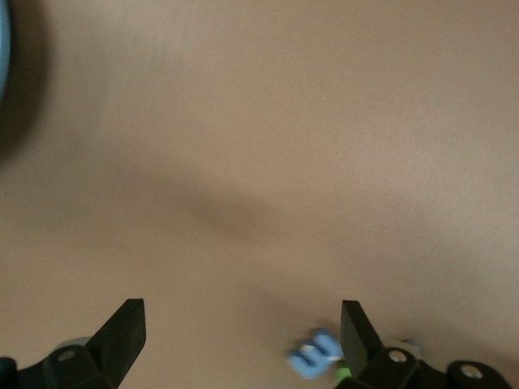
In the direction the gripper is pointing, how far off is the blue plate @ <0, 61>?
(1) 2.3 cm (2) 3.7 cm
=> (2)
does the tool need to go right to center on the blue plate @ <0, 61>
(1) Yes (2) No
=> (2)
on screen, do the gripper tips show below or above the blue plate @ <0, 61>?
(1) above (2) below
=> (2)
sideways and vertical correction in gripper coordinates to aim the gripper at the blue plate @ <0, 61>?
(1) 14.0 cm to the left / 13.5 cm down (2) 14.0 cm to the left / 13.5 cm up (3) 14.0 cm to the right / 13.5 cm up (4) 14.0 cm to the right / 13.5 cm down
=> (2)
